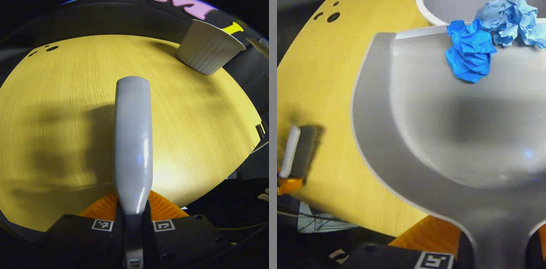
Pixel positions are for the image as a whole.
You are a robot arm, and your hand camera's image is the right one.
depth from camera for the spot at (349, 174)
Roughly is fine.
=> 41 cm
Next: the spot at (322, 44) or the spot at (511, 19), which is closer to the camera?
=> the spot at (511, 19)
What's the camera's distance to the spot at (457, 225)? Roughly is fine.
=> 10 cm
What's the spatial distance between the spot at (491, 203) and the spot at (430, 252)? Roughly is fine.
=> 5 cm
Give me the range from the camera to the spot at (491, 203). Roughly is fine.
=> 11 cm
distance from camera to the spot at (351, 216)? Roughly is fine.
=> 39 cm
